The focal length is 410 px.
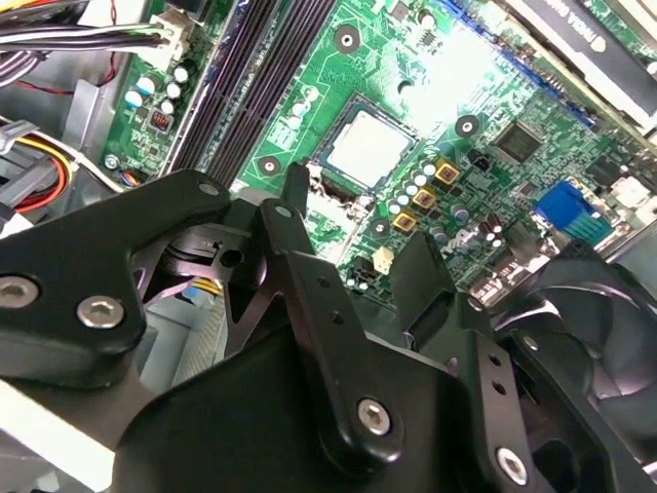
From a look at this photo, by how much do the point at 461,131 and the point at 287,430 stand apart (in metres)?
0.188

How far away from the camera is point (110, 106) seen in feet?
0.689

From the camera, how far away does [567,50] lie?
0.123 metres

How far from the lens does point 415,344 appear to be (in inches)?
5.10

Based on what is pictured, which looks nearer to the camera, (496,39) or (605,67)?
(605,67)

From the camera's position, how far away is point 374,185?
0.737ft

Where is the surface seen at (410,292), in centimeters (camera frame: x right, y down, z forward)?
(2.9, 1.7, 14.5)

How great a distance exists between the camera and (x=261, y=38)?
0.593 ft

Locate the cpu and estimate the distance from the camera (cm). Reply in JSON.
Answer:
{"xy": [364, 147], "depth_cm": 21.0}

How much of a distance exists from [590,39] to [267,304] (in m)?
0.123

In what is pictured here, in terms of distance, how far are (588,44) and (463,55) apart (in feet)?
0.245

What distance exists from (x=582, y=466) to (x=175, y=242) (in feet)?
0.350

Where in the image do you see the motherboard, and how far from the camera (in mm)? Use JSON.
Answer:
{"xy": [493, 92], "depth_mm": 199}

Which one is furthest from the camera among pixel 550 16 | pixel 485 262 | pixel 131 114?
pixel 485 262

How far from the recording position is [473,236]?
0.252 metres

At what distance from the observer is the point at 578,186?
0.744 ft

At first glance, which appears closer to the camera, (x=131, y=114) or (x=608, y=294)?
(x=608, y=294)

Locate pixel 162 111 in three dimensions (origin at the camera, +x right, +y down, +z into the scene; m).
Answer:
(-0.080, -0.064, 0.196)

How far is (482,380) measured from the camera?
0.085m
